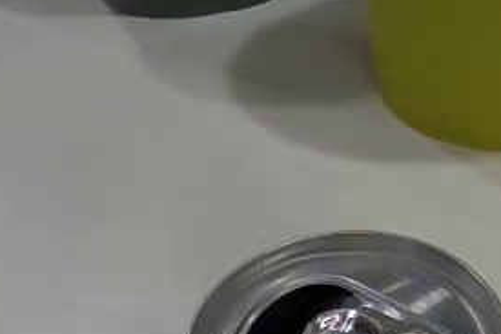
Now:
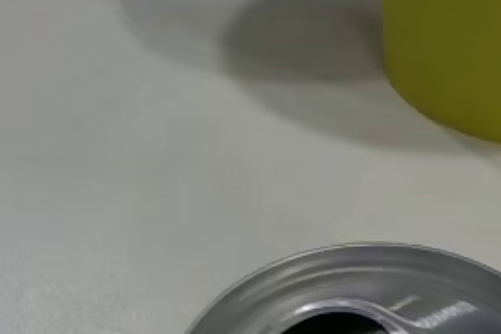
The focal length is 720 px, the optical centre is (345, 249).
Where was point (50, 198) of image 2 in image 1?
[82, 223]
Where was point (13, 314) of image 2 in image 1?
[56, 325]
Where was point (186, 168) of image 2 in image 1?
[201, 190]
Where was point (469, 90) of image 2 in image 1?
[452, 103]
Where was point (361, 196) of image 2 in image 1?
[358, 204]
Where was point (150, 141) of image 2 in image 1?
[168, 167]
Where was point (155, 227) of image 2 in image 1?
[176, 243]
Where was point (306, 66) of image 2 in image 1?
[307, 90]
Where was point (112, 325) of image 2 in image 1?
[141, 329]
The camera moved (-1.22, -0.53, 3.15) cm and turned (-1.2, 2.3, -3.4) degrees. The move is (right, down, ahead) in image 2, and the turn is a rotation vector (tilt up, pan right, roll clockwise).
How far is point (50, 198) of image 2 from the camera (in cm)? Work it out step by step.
Same point in image 1: (82, 223)
Lens distortion: small
Corrected for the turn = (82, 223) rotated by (1.2, -2.3, 3.4) degrees = (51, 191)
Parallax in y = 191 - 198 = -7 px, too small to triangulate
Estimated depth: about 28.0 cm
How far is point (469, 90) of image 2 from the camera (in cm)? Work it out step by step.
Same point in image 1: (452, 103)
Lens distortion: small
Corrected for the turn = (452, 103) rotated by (1.2, -2.3, 3.4) degrees = (432, 94)
Parallax in x = 432 - 469 = -37 px
Pixels from centre = 432 - 345 = 87 px
Depth = (focal length * move right - pixels from centre * move ahead) / parallax = (720 * (-1.22) - 87 * 3.15) / (-37) = (-878.4 - 274.05) / (-37) = -1152.45 / (-37) = 31.1 cm
